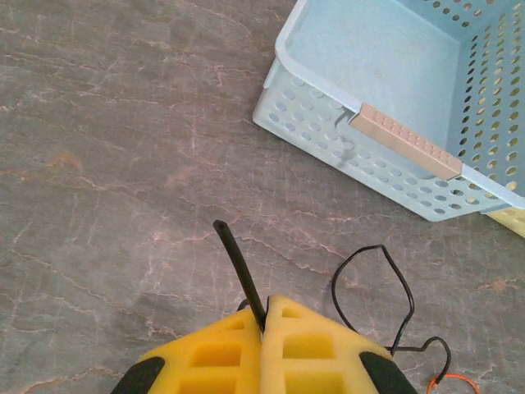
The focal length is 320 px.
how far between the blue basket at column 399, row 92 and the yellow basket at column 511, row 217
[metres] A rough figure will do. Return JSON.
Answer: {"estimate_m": 0.16}
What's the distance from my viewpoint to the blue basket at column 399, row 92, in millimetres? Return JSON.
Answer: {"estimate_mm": 338}
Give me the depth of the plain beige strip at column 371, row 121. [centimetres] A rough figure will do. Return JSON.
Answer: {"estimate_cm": 20}
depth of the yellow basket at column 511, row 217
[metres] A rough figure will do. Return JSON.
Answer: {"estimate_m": 0.31}
